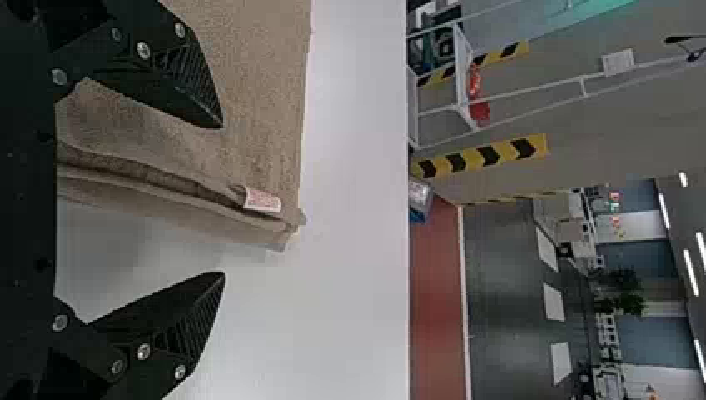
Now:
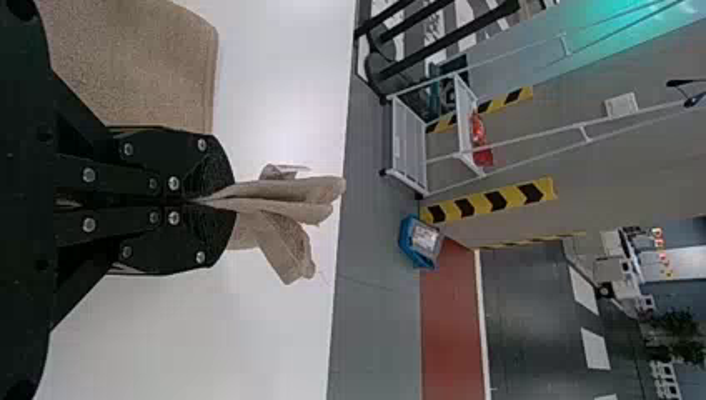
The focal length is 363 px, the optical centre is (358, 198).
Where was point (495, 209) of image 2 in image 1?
[487, 164]
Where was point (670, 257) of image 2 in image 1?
[622, 220]
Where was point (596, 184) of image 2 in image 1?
[589, 139]
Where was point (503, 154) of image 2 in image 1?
[500, 107]
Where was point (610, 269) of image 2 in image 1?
[571, 230]
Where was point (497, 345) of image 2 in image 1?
[474, 297]
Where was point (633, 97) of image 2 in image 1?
[630, 54]
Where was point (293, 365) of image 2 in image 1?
[385, 279]
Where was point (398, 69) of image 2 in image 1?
hidden
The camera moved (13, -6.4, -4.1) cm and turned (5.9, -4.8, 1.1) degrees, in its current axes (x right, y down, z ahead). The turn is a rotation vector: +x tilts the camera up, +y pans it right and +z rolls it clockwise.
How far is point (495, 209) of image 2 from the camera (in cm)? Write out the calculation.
In image 1: (487, 164)
Lens distortion: small
With the camera's turn undone = (487, 164) rotated by (-5.9, 4.8, -1.1) degrees = (521, 198)
Shift in x = 521 − 495 = 26 px
Pixels from centre = 521 − 358 = 163 px
Depth = (focal length × move right − pixels from centre × move ahead) / shift = (363 × 13 − 163 × (-4.1)) / 26 = (4719 − (-668.3)) / 26 = 5387.3 / 26 = 207.2 cm
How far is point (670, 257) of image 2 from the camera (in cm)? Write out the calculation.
In image 1: (622, 220)
Lens distortion: small
With the camera's turn undone = (622, 220) rotated by (-5.9, 4.8, -1.1) degrees = (676, 255)
Shift in x = 676 − 670 = 6 px, too small to triangulate
Depth ≈ 1077.1 cm
